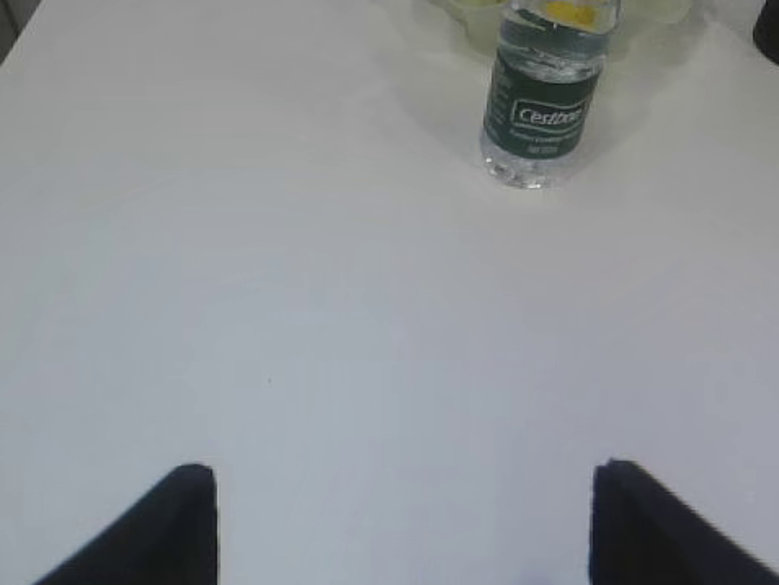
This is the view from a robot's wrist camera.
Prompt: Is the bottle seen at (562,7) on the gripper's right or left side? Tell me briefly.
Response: With the gripper as reference, the bottle seen at (562,7) sits to the right.

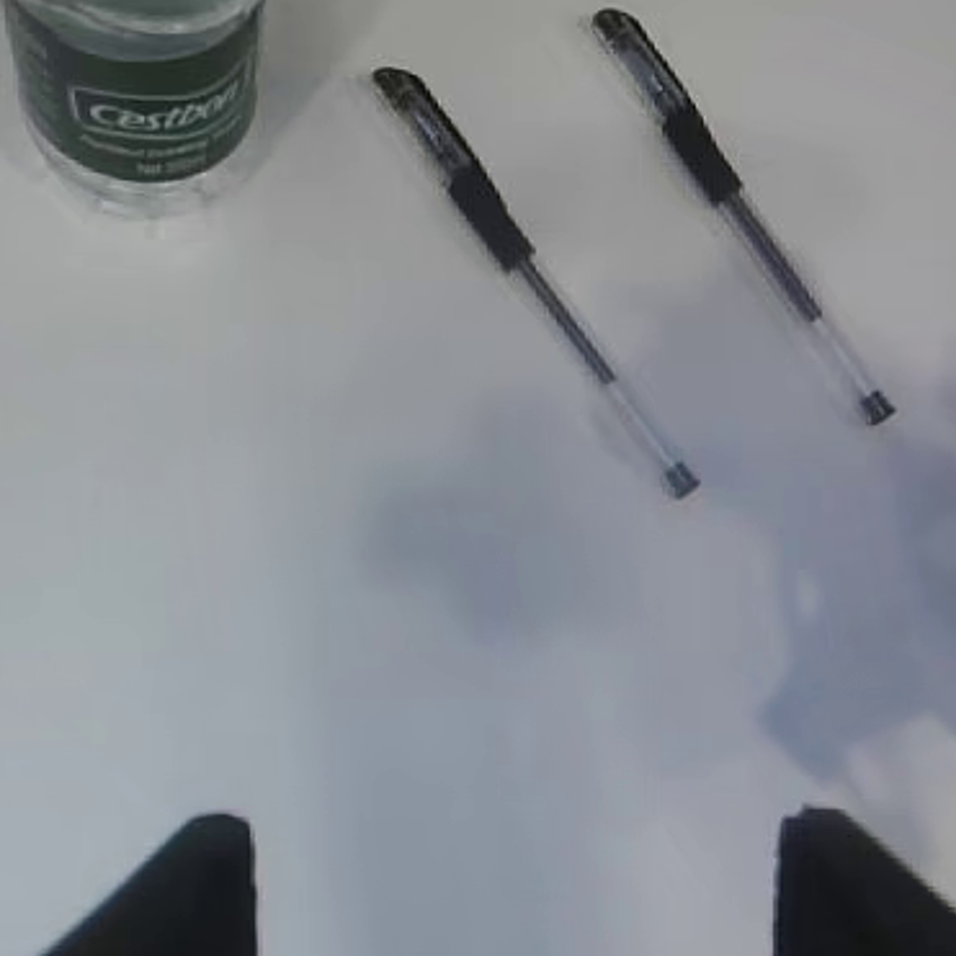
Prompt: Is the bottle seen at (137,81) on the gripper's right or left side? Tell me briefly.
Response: With the gripper as reference, the bottle seen at (137,81) sits to the left.

